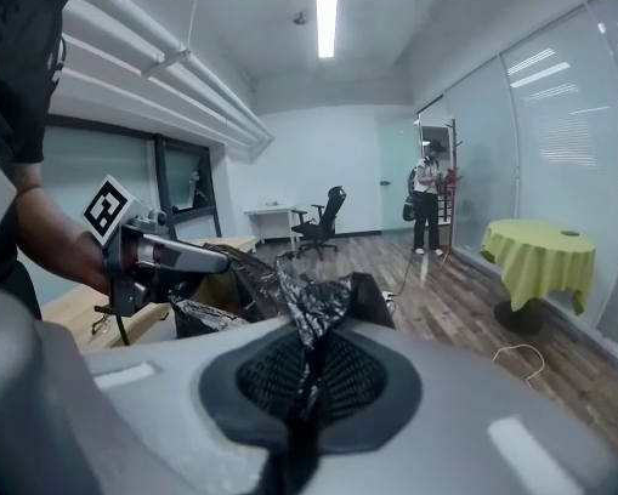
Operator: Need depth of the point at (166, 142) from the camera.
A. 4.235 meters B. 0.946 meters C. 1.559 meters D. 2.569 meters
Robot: C
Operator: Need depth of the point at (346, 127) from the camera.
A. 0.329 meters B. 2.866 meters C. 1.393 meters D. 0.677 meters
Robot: B
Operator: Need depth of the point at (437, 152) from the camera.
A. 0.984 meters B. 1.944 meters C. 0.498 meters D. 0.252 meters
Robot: B
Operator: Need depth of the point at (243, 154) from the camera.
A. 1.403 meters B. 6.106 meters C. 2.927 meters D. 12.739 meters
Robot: C
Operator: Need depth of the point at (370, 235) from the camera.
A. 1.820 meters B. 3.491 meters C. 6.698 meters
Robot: B
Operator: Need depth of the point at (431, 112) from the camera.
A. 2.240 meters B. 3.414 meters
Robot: A
